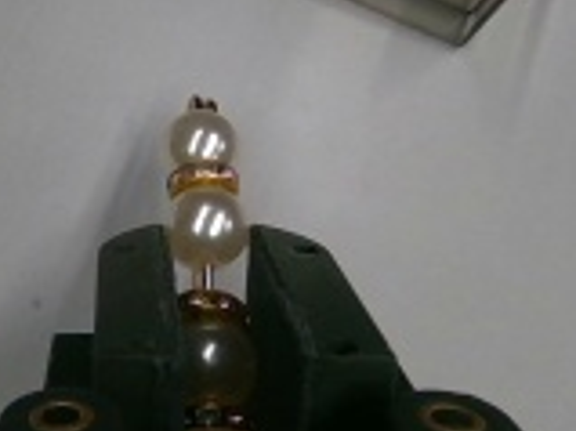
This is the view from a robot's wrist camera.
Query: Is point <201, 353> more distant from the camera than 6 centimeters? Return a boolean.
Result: true
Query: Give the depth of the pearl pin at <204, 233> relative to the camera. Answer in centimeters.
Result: 9.6 centimeters
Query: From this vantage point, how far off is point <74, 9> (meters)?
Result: 0.142 meters
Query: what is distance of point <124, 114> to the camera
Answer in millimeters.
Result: 138 millimeters
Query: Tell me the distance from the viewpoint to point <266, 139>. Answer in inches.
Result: 5.6 inches
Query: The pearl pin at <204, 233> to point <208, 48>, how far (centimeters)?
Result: 5.9 centimeters
